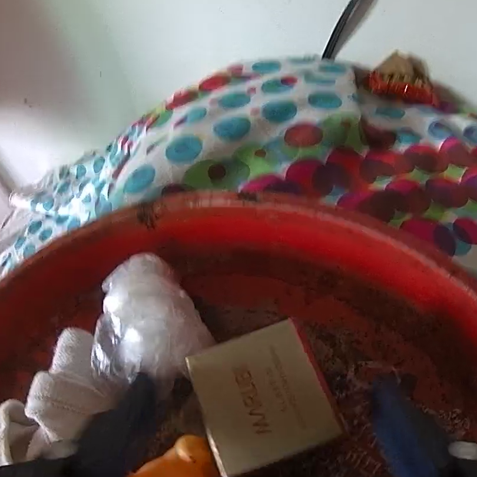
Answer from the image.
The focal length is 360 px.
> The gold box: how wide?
4.1 cm
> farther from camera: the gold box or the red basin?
the red basin
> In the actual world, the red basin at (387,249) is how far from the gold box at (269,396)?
8.1 cm
